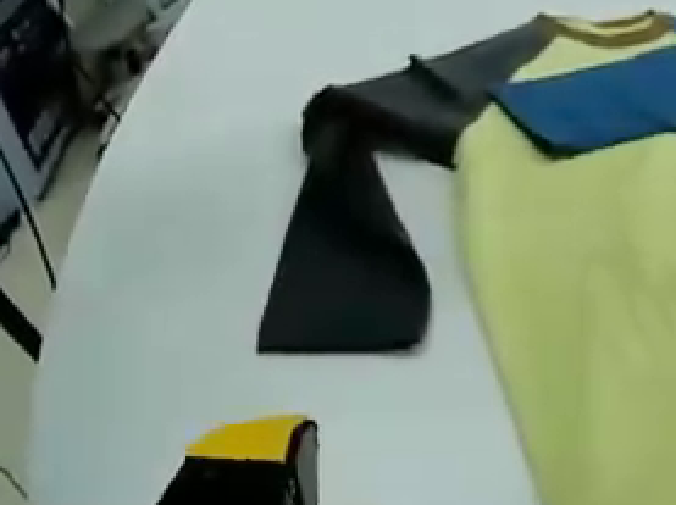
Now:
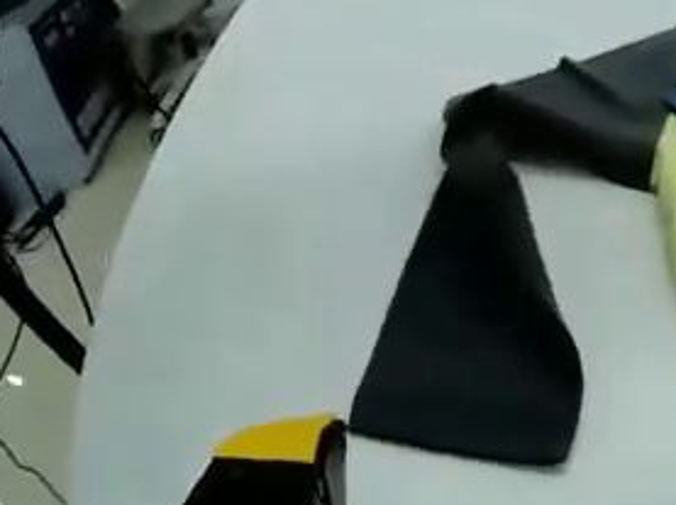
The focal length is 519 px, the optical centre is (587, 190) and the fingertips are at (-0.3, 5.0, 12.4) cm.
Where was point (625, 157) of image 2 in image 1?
[441, 141]
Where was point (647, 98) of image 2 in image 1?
[476, 90]
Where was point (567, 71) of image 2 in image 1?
[416, 70]
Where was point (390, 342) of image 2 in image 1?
[276, 302]
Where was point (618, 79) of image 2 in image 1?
[458, 74]
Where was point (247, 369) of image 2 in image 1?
[165, 344]
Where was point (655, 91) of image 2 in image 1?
[482, 83]
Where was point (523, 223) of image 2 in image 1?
[378, 197]
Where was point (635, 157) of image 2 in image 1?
[447, 141]
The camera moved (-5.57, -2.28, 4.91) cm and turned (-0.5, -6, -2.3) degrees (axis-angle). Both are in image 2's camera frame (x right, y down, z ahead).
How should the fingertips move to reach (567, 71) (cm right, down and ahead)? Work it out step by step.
Match in image 1: (416, 70)
Lens distortion: too large to triangulate
Depth by eye: about 34.2 cm
Right of the camera = (x - centre x) * depth / focal length = (567 - 587) * 34.2 / 519 = -1.3 cm
Down from the camera = (y - centre y) * depth / focal length = (71 - 190) * 34.2 / 519 = -7.8 cm
From the fingertips = (right, down, depth) - fingertips = (-1.3, -7.8, 34.2) - (-0.3, 5.0, 12.4) = (-1.0, -12.8, 21.8) cm
Would closing now pinch that exact spot? no
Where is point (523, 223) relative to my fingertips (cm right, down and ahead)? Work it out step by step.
Match in image 1: (378, 197)
Lens distortion: too large to triangulate
Depth by eye: about 24.9 cm
Right of the camera = (x - centre x) * depth / focal length = (523 - 587) * 24.9 / 519 = -3.1 cm
Down from the camera = (y - centre y) * depth / focal length = (223 - 190) * 24.9 / 519 = 1.6 cm
From the fingertips = (right, down, depth) - fingertips = (-3.1, 1.6, 24.9) - (-0.3, 5.0, 12.4) = (-2.8, -3.4, 12.5) cm
Would closing now pinch that exact spot? no
